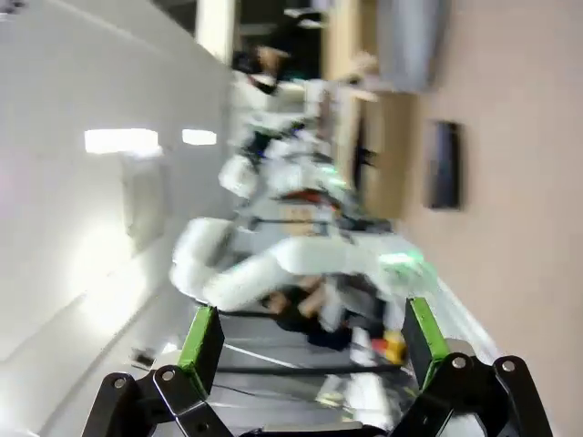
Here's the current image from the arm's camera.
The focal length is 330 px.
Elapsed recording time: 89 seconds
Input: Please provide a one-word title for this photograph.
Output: Laboratory
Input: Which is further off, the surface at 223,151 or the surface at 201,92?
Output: surface at 223,151
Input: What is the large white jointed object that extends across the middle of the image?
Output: A robotic arm
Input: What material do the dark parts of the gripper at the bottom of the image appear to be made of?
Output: Black plastic or metal
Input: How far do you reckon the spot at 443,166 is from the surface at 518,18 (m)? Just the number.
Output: 0.21
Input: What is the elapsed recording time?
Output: 89 seconds
